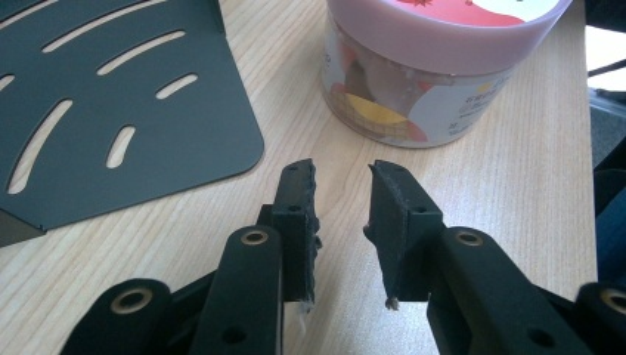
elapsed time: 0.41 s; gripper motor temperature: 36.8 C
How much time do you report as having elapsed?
The elapsed time is 0.41 s.
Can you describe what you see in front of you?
My two black gripper fingers are open above a pale wooden surface, with a dark slotted metal-looking plate on the left and a clear plastic jar with a pink lid behind them.
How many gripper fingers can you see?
Two fingers
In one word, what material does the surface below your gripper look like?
Wood
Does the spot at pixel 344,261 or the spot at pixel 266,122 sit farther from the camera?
spot at pixel 266,122
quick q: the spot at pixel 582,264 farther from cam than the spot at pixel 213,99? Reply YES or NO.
NO
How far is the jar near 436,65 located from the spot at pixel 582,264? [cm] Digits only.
10.9
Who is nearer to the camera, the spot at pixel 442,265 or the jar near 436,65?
spot at pixel 442,265
